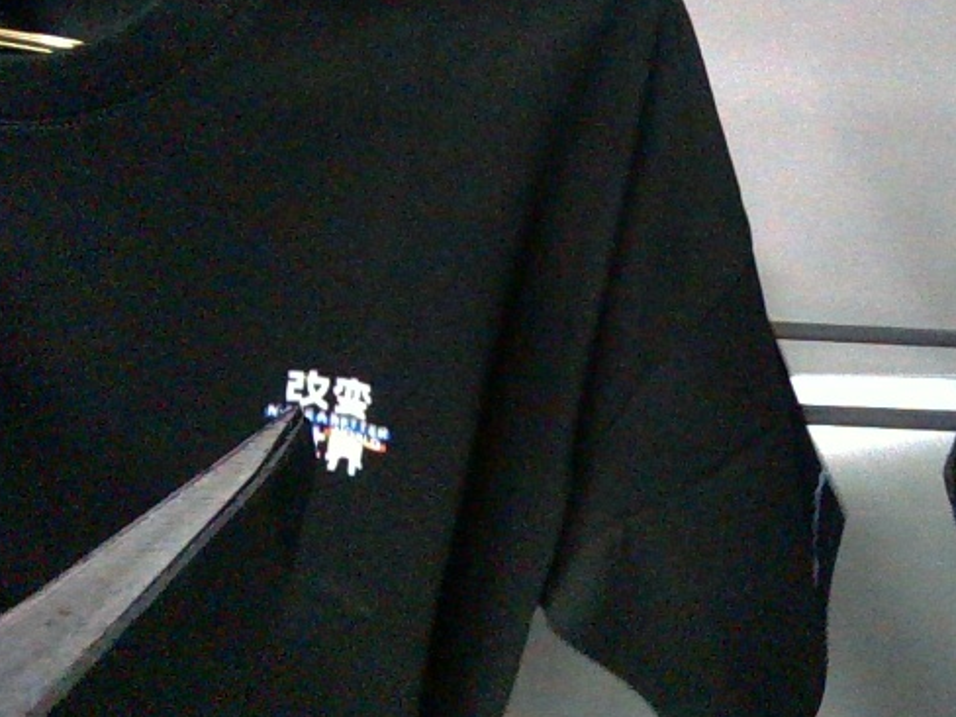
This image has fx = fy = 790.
what's the side-to-side gap from the fingers to the chest at <414, 208> Answer: Left 5.5 cm
How far forward, along the gripper's axis, is the chest at <414, 208> from the tips of the jaws? Answer: Around 15.6 cm
